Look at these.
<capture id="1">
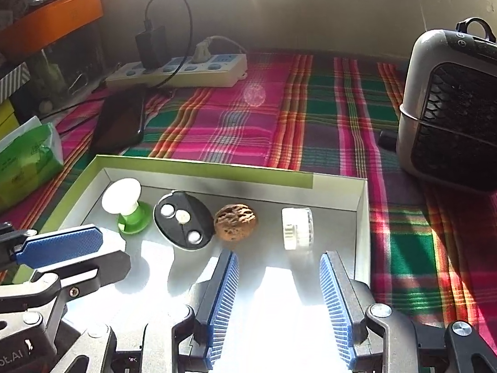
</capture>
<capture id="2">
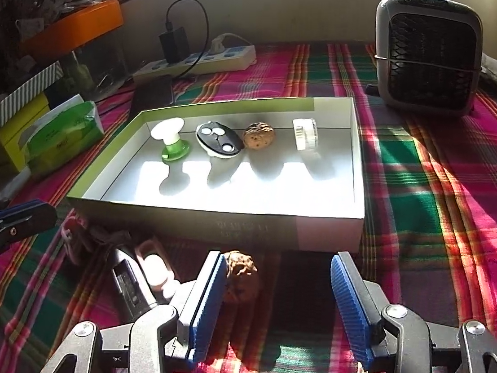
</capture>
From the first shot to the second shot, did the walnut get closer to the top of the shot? yes
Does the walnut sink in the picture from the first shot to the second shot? no
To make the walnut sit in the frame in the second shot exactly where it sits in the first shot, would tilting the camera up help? yes
